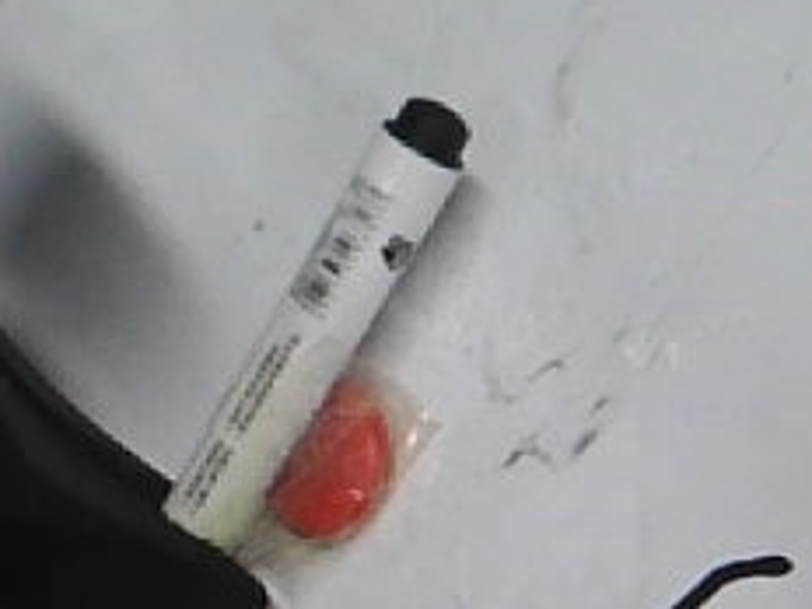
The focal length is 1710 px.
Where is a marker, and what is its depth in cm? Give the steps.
Pixel: (411, 166)
Edge pixels: (198, 533), (446, 106)
Span in pixels = sqrt((446 - 198)^2 + (533 - 106)^2) = 494 px
Physical span: about 8.8 cm
Distance from the camera = focal length * physical span / span in pixels = 1710 * 8.8 / 494 = 30.5 cm
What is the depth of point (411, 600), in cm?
30.3
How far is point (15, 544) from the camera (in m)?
0.28
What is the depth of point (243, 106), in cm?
35.7
